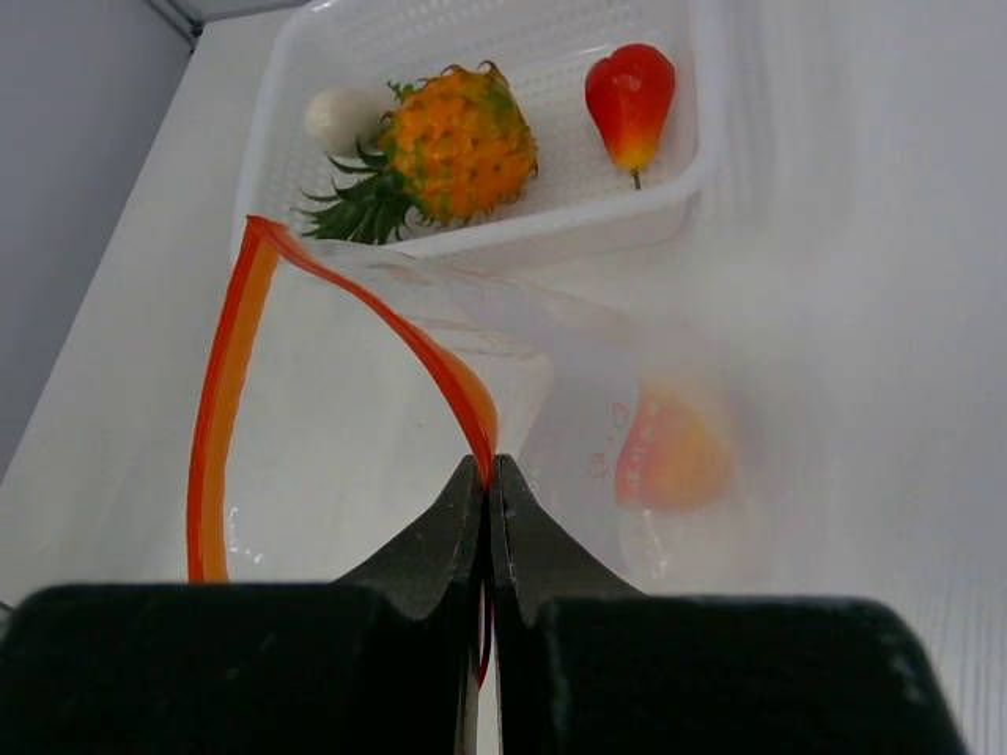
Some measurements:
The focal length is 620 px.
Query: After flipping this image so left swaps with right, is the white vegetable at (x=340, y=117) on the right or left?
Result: right
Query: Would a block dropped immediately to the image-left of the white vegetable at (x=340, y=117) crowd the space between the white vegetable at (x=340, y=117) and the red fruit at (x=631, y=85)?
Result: no
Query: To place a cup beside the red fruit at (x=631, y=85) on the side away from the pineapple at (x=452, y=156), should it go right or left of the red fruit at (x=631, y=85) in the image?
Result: right
